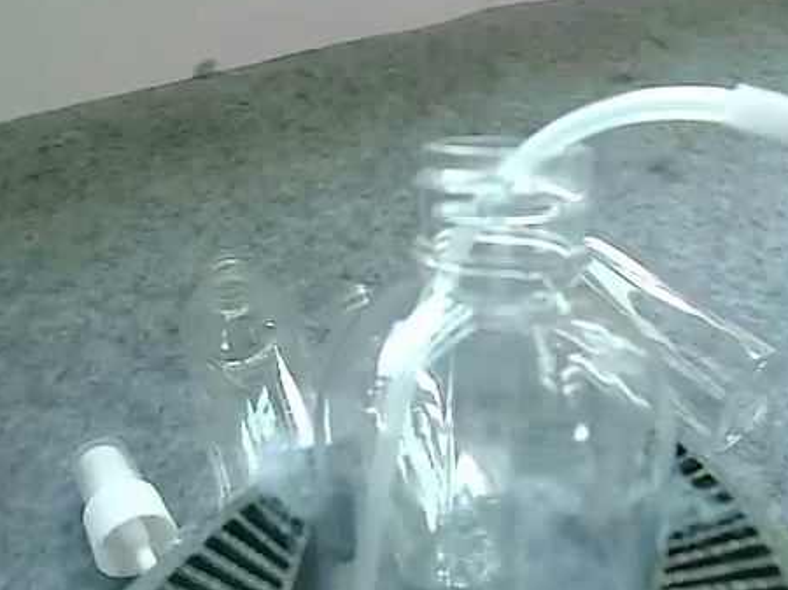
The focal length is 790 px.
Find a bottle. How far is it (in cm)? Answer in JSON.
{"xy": [239, 326], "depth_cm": 30.5}
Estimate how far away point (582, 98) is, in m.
0.459
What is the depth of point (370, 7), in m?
0.501
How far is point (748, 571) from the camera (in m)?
0.092
